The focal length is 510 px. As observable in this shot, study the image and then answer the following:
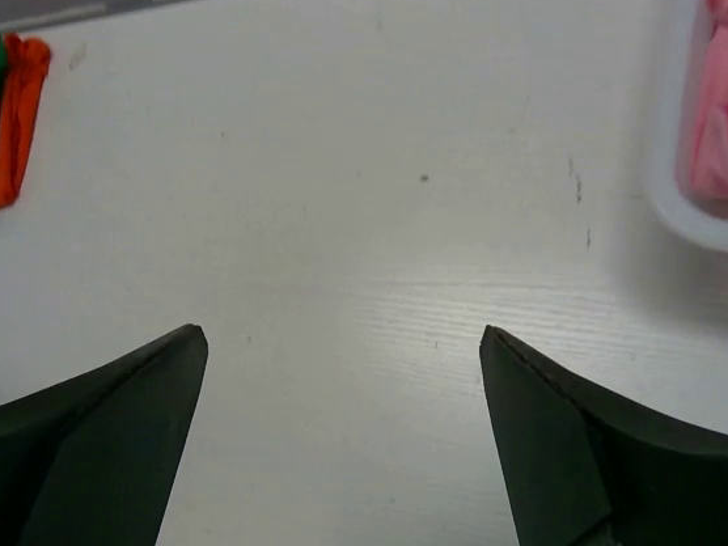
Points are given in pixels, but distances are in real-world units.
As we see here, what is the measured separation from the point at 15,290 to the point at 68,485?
1.790 feet

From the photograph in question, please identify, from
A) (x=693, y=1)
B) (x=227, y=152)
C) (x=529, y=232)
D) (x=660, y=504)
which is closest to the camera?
(x=660, y=504)

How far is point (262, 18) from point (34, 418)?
0.509m

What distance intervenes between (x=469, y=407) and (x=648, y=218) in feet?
0.552

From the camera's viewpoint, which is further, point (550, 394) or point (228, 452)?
point (228, 452)

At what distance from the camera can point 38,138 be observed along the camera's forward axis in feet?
1.915

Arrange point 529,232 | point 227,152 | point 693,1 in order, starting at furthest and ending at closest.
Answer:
point 227,152, point 529,232, point 693,1

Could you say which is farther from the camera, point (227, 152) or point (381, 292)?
point (227, 152)

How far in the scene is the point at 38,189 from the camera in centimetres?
55.8

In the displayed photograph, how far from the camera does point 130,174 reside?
1.677 ft

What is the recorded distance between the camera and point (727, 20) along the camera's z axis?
0.248 m

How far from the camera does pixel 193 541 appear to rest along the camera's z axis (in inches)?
14.78

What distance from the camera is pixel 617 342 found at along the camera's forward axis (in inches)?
12.34

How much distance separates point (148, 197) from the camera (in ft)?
1.620

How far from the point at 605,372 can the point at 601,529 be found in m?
0.261

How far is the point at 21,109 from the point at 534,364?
672 millimetres

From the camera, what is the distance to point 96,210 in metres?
0.515

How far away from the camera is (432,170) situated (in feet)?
1.286

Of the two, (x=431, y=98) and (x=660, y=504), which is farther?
(x=431, y=98)

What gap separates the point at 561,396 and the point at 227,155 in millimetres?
431

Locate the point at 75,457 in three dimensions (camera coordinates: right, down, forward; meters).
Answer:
(-0.047, 0.030, 0.082)

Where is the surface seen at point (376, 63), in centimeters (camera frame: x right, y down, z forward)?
(1.1, -17.9, 44.0)

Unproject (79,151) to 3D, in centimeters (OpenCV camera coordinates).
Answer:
(-30.7, -13.1, 55.1)
